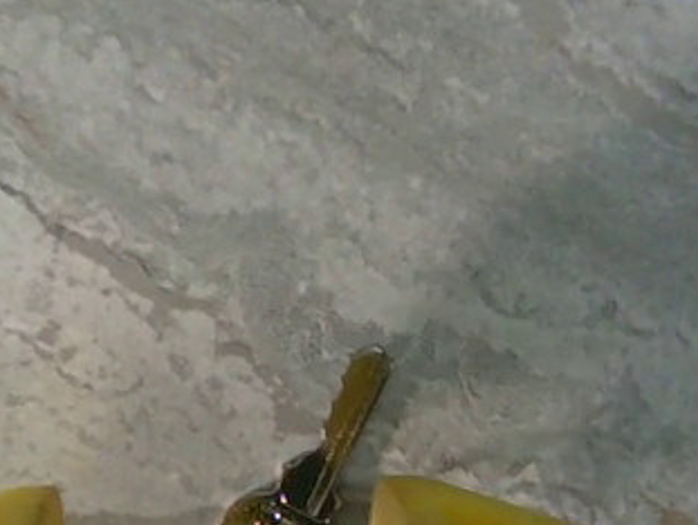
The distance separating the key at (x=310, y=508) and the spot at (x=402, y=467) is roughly 0.012 metres.
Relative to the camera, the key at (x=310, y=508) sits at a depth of 0.107 metres.
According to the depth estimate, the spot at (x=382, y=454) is 0.106 metres from the camera.
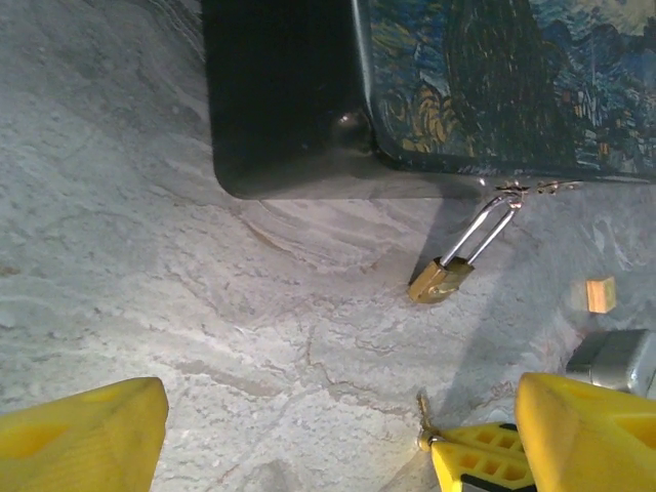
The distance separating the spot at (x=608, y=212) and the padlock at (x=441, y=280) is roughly 0.318 metres.
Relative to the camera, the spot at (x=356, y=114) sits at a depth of 0.090 metres.
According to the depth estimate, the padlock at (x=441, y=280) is 0.205 metres from the camera.
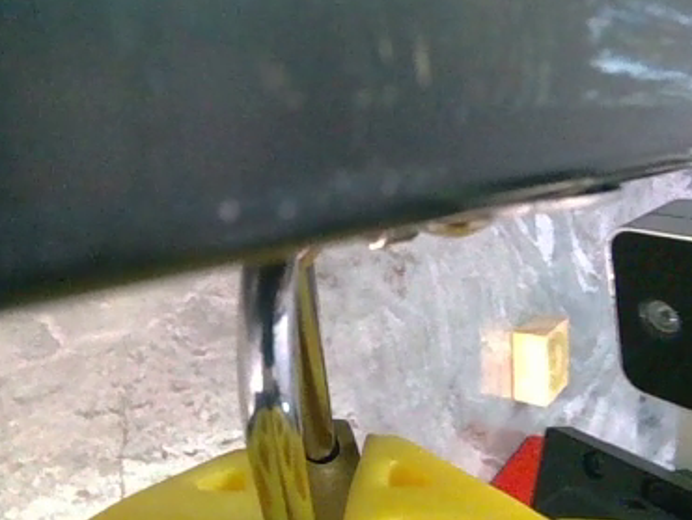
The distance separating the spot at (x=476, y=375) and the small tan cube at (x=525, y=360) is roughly 0.039 metres.
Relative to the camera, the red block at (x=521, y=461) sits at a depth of 0.318 metres.
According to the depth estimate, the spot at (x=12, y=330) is 0.116 metres from the camera.
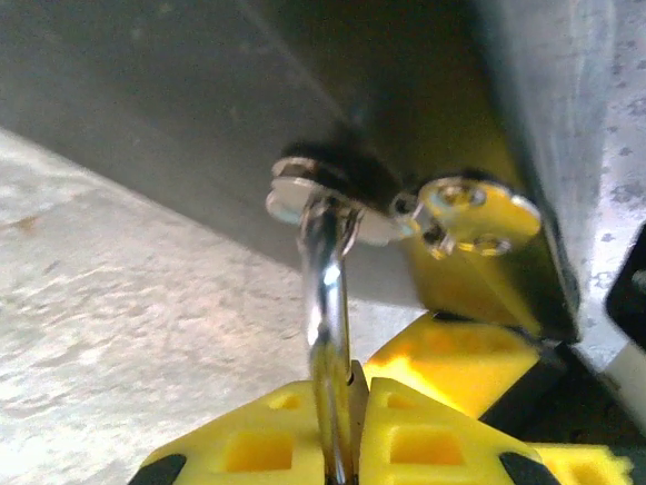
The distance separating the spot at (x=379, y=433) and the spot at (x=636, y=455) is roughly 0.103 metres.
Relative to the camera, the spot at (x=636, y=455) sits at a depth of 0.122 metres.
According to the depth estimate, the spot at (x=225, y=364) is 0.156 metres from the camera.
